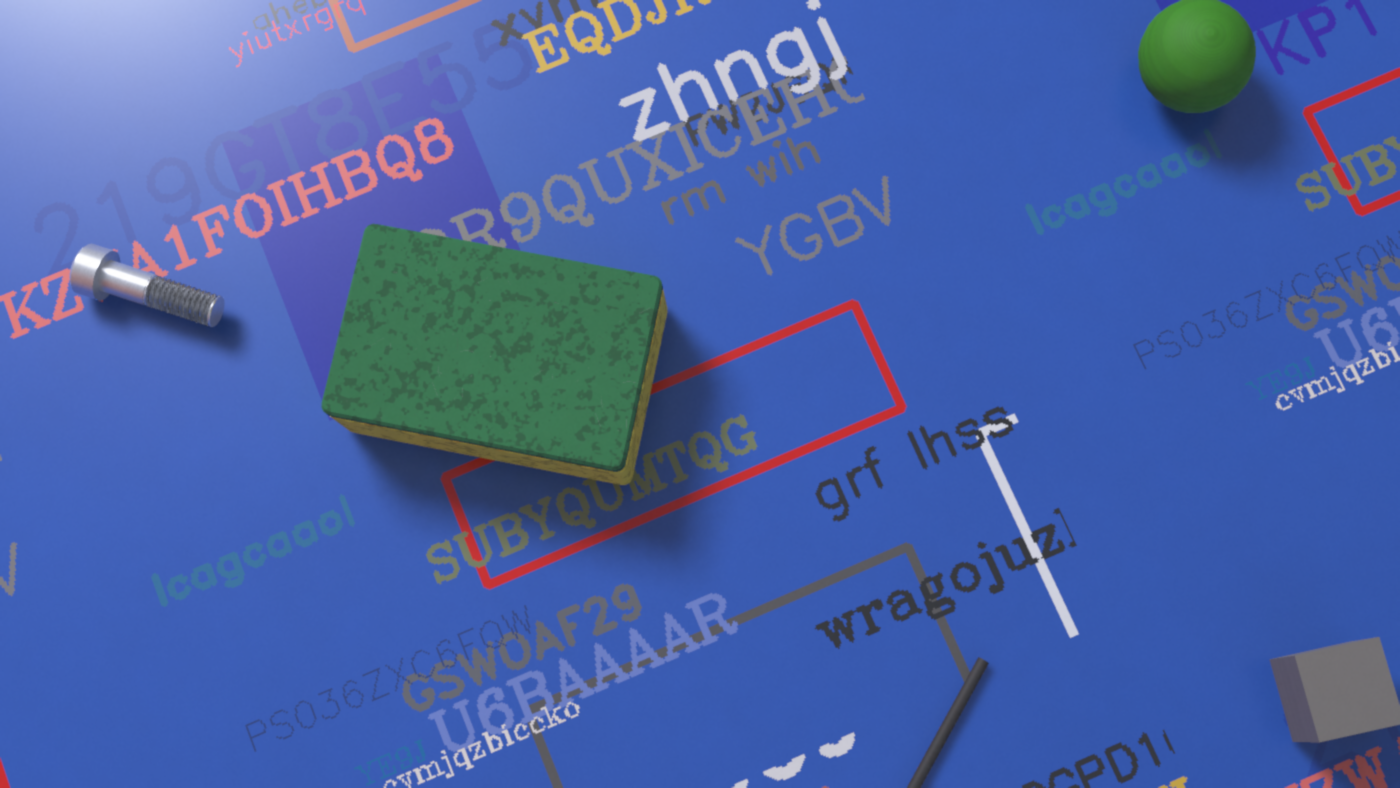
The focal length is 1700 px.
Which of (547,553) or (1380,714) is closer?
(1380,714)

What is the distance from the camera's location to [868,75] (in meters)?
0.622

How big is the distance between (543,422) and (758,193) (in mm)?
121

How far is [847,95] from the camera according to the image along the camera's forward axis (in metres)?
0.621

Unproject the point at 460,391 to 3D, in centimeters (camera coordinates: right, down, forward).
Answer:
(-8.0, -0.1, 56.6)

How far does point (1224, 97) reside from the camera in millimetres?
589

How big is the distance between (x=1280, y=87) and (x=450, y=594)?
34.7 centimetres

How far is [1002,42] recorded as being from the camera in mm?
623

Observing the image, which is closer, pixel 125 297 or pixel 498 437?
pixel 498 437

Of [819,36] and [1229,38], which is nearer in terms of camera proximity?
[1229,38]

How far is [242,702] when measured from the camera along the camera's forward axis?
1.920ft

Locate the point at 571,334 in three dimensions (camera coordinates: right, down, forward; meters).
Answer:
(-0.043, -0.020, 0.569)

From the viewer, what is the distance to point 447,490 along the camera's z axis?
59.7 cm

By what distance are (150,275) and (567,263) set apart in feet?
0.501

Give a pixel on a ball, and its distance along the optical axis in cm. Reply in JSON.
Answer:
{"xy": [1196, 55], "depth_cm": 57.9}

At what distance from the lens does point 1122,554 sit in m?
0.585

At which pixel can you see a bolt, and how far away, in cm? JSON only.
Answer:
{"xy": [140, 286], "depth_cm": 60.0}

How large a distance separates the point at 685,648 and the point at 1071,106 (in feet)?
0.784

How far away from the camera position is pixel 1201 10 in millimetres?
583
